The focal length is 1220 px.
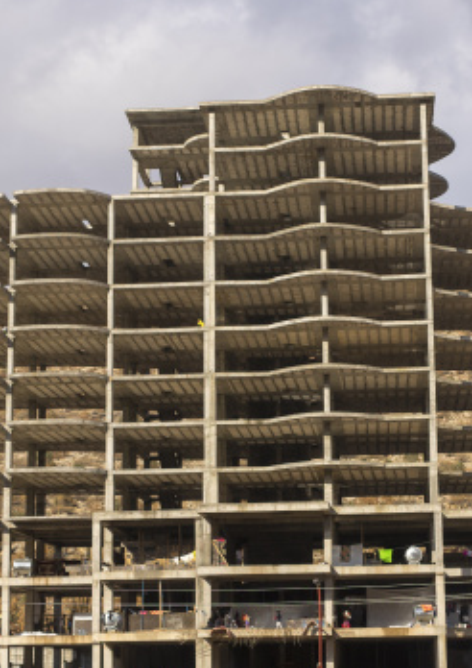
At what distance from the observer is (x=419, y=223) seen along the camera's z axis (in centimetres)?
7329

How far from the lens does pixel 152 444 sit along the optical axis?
7680 centimetres

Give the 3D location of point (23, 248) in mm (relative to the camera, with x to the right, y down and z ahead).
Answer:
(-12918, -5189, 75270)

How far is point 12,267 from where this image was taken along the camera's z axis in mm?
74994

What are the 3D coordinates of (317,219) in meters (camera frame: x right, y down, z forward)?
(4.98, -6.95, 74.49)

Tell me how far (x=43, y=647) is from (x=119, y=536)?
9.32m

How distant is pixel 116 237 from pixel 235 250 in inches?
304

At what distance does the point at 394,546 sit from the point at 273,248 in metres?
21.2

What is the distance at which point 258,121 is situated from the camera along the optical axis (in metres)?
73.3

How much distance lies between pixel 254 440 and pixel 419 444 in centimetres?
1085

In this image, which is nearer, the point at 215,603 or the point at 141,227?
the point at 215,603

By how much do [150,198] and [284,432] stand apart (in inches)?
633

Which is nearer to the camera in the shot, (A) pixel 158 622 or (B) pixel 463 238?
(A) pixel 158 622

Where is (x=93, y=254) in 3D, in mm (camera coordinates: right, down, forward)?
(-8727, -4854, 75271)

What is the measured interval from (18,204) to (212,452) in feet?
65.0

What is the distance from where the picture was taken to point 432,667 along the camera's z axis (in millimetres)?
68636

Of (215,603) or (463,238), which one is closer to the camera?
(215,603)

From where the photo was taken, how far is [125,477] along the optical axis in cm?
7121

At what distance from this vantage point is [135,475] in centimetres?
7113

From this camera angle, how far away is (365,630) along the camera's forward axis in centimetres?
6371

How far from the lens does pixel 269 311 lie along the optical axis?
76.6 m
